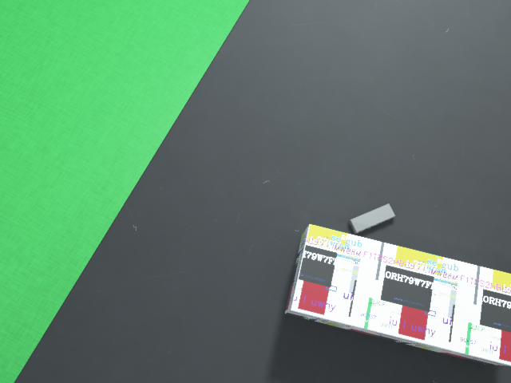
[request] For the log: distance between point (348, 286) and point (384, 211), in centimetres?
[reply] 12.7
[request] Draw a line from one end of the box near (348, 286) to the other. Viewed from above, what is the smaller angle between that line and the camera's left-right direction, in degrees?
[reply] 14
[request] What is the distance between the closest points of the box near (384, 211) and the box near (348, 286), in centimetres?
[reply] 1.7
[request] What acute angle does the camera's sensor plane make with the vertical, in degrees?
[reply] 73
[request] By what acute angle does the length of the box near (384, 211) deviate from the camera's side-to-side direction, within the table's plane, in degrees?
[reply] 23
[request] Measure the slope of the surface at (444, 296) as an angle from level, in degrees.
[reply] 0
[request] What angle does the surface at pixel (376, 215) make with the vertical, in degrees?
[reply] 90
